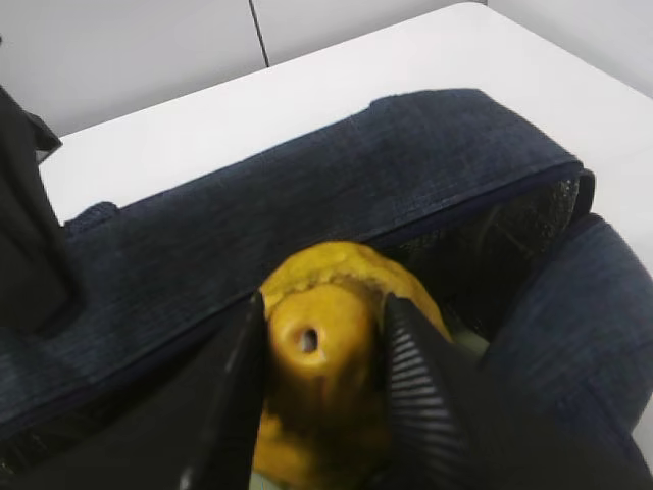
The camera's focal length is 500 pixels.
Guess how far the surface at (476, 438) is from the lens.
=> 66 mm
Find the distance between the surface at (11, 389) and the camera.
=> 159 mm
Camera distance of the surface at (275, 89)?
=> 616 mm
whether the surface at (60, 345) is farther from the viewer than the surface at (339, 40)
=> no
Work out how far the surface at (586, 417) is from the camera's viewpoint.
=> 120 mm
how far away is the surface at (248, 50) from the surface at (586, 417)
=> 614 mm
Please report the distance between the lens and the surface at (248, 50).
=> 645 mm
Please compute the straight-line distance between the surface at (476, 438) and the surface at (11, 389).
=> 154 mm
